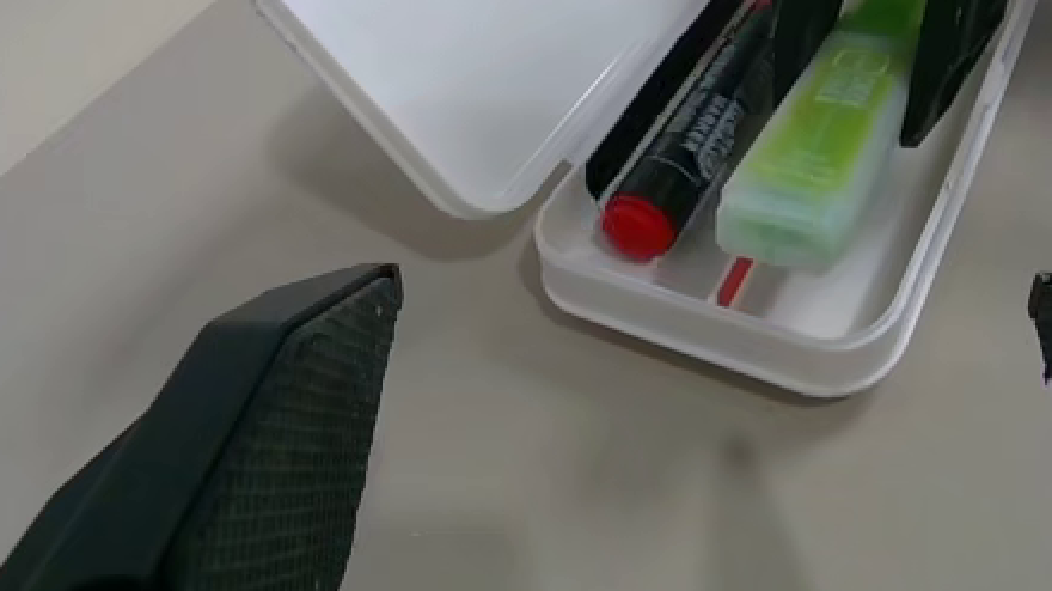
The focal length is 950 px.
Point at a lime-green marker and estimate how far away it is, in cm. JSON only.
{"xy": [797, 195], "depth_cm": 19.5}
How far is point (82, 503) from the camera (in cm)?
6.0
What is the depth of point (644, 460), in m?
0.203
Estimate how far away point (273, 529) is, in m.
0.069
